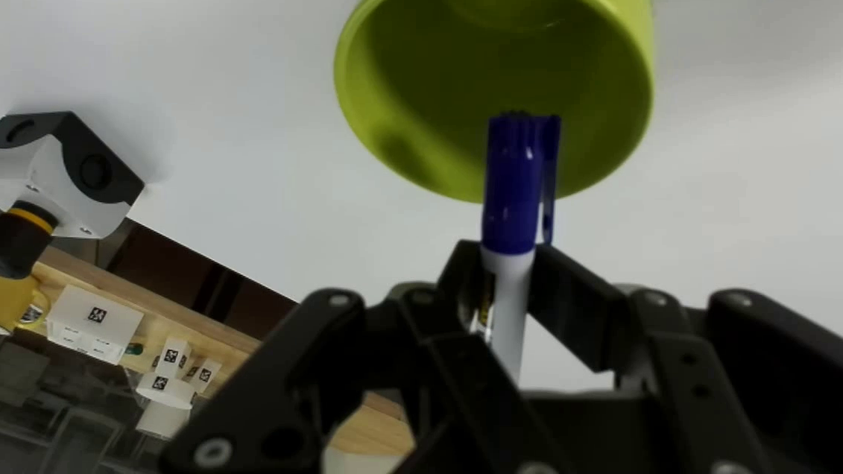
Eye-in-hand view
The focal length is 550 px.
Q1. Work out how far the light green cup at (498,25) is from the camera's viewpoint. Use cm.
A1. 23.0cm

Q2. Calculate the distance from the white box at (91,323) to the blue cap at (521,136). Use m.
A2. 0.917m

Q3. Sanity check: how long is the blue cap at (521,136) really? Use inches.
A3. 1.5in

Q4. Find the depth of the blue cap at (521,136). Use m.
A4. 0.142m

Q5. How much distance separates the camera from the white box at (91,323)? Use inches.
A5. 34.0in

